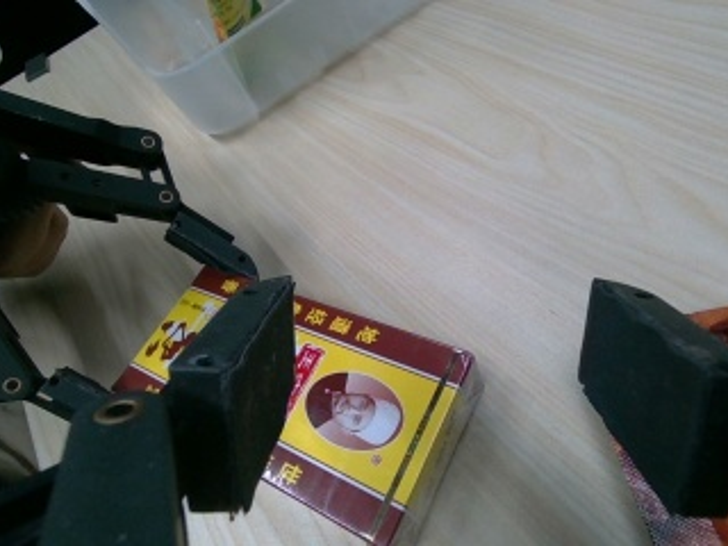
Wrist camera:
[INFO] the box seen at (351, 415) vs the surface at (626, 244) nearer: The box seen at (351, 415)
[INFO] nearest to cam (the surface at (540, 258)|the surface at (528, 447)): The surface at (528, 447)
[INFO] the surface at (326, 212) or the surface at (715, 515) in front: The surface at (715, 515)
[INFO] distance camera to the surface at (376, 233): 22.0 centimetres
